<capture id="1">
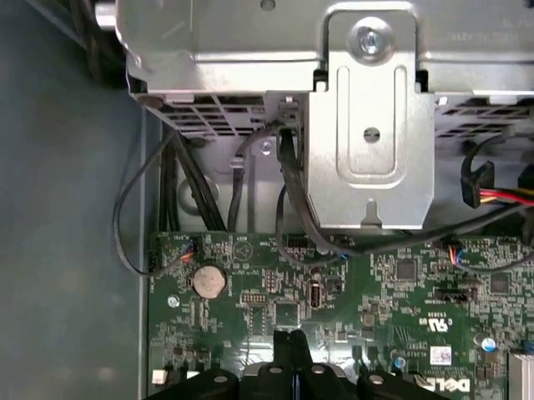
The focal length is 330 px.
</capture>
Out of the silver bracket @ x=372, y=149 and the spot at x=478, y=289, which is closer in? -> I'd say the silver bracket @ x=372, y=149.
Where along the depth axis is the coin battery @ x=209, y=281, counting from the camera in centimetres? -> 20.4 centimeters.
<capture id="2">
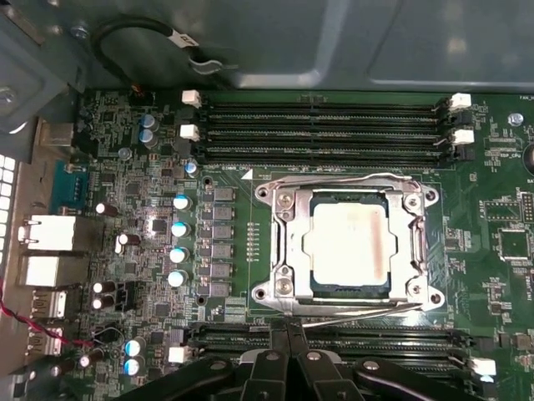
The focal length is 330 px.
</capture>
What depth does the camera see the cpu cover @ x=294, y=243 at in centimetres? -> Roughly 17.7 centimeters.
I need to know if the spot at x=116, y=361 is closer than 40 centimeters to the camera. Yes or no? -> yes
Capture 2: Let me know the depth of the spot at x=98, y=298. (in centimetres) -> The camera is 17.3 centimeters from the spot at x=98, y=298.
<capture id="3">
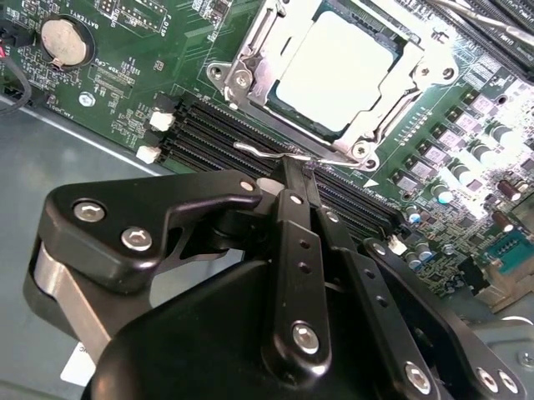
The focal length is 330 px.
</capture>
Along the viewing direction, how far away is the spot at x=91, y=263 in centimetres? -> 6.7 centimeters or so.
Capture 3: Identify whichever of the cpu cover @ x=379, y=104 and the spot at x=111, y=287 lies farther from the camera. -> The cpu cover @ x=379, y=104, it's more distant.
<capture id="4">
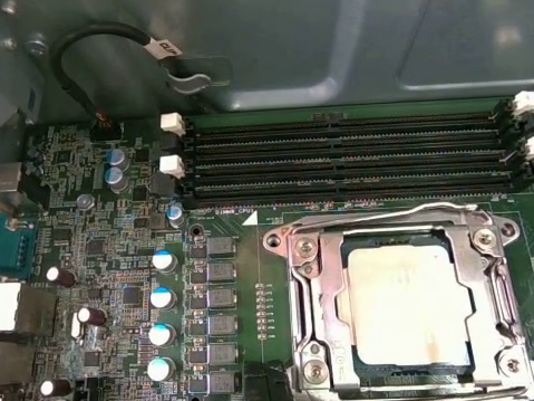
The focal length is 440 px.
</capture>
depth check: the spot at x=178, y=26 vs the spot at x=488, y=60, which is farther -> It's the spot at x=488, y=60.
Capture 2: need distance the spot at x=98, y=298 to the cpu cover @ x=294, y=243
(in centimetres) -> It's about 10.8 centimeters.
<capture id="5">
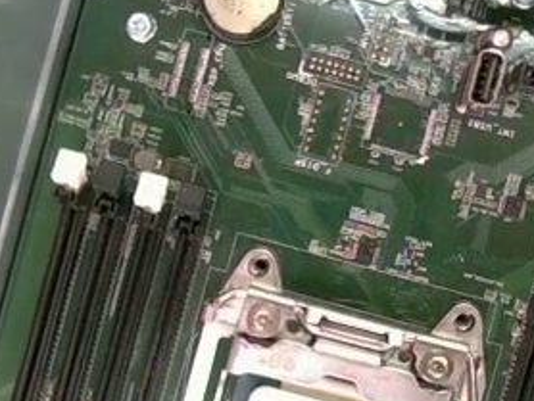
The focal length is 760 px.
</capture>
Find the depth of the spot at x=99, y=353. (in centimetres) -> Depth: 20.1 centimeters.
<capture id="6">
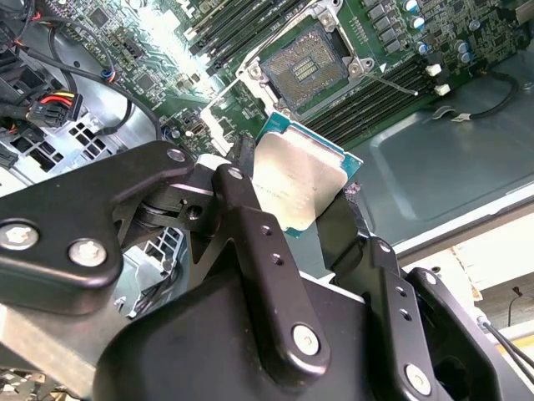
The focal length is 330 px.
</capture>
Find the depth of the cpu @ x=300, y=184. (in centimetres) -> About 14.7 centimeters from the camera.
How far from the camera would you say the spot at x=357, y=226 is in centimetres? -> It's 13.0 centimeters away.
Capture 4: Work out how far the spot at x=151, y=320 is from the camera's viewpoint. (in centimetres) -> Around 17.1 centimeters.
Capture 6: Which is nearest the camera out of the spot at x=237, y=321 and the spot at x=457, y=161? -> The spot at x=237, y=321, by the look of it.
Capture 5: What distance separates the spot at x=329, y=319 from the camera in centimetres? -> 19.4 centimeters from the camera.
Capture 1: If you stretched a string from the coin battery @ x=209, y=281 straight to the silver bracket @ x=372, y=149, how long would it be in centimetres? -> It's about 12.9 centimeters.
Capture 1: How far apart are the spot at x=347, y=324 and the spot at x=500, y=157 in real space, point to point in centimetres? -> Estimated: 15.0 centimeters.
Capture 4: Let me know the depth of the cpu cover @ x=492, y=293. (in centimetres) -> 16.8 centimeters from the camera.
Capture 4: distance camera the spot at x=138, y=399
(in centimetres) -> The spot at x=138, y=399 sits about 16.1 centimeters away.
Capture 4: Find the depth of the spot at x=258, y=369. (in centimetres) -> Roughly 15.1 centimeters.
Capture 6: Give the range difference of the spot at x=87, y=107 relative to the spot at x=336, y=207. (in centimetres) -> It's 17.6 centimeters deeper.
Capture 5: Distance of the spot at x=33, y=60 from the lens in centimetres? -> Maybe 19.0 centimeters.
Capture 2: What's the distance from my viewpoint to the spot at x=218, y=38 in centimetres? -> Approximately 15.9 centimeters.
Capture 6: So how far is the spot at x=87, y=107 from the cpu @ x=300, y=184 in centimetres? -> ~27.3 centimeters
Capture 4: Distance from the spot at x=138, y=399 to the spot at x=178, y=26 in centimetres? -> Estimated: 13.9 centimeters.
